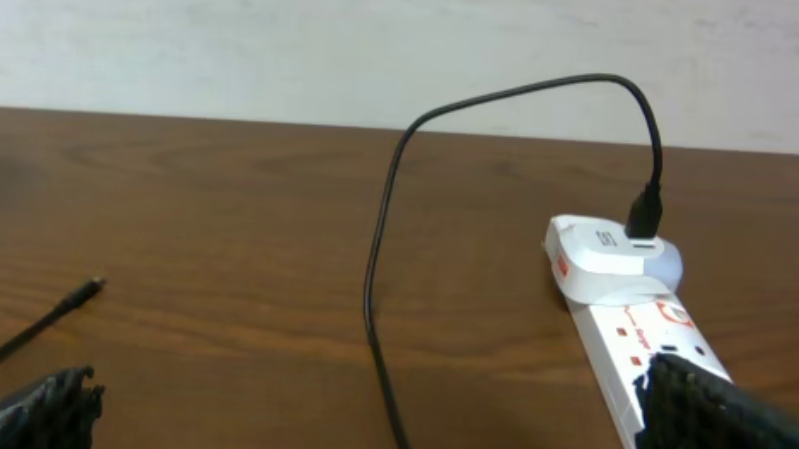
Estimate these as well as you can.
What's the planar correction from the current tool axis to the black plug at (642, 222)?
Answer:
Right 0.182 m; down 0.078 m.
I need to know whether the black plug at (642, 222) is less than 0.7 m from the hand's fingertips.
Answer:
Yes.
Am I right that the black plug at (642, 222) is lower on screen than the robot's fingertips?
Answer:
No.
